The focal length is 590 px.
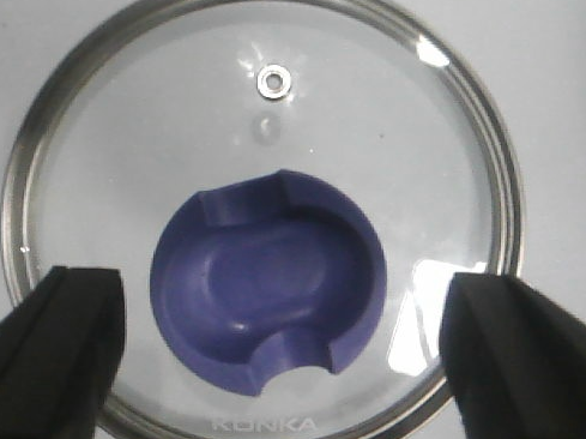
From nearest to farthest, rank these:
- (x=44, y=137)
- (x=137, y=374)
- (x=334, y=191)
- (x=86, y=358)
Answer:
(x=86, y=358), (x=334, y=191), (x=44, y=137), (x=137, y=374)

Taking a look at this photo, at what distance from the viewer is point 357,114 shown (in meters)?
0.20

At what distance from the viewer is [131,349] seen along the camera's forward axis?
0.706 ft

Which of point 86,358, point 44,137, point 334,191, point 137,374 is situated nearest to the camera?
point 86,358

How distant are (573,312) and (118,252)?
16.7 centimetres

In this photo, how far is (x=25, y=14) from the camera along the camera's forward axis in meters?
0.19

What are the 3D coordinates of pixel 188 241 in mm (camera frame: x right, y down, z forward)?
(-27, 6, 152)

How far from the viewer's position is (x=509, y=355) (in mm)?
89

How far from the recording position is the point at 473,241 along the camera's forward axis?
0.21m

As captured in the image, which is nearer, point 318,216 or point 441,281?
point 318,216

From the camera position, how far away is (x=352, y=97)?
0.20 metres

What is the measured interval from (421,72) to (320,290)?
0.09 meters

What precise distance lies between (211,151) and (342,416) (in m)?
0.11

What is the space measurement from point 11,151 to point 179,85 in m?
0.06

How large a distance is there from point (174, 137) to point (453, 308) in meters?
0.12

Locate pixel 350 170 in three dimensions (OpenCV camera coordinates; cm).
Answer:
(2.0, -1.7, 20.7)

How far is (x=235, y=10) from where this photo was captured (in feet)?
0.63

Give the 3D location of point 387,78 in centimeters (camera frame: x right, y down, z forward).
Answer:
(3.3, -4.8, 20.0)

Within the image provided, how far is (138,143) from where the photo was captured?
20.0 centimetres

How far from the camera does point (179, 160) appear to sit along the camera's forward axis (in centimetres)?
20.2

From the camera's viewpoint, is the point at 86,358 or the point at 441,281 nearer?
the point at 86,358

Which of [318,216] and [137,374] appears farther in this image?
[137,374]

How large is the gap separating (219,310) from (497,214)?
4.20 inches
